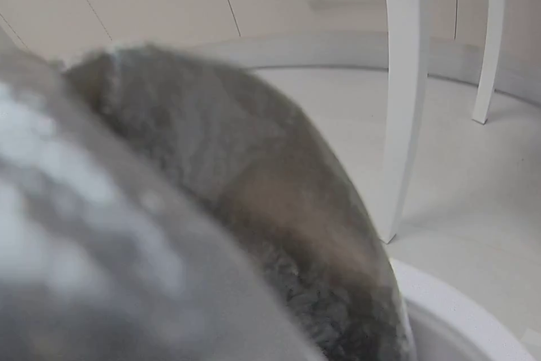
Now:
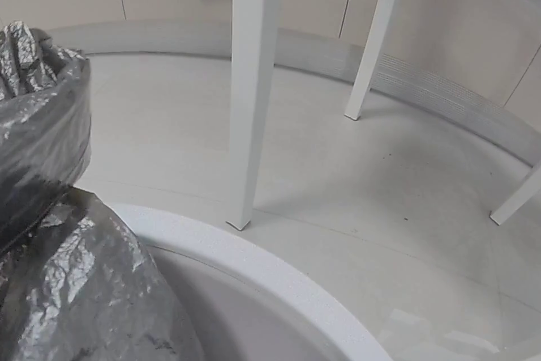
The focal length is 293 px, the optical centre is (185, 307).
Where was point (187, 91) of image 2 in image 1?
[312, 103]
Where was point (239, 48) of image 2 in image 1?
[395, 65]
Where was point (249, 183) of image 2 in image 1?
[400, 196]
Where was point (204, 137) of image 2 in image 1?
[338, 149]
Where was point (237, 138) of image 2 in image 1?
[391, 152]
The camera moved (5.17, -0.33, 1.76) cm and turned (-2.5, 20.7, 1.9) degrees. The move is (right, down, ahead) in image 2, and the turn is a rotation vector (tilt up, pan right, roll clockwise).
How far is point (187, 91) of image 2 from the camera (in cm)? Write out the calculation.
Same point in image 1: (312, 103)
Lens distortion: too large to triangulate
Depth by eye ≈ 51.4 cm
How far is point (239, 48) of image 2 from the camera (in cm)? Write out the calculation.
Same point in image 1: (395, 65)
Lens distortion: too large to triangulate
Depth by eye ≈ 17.5 cm
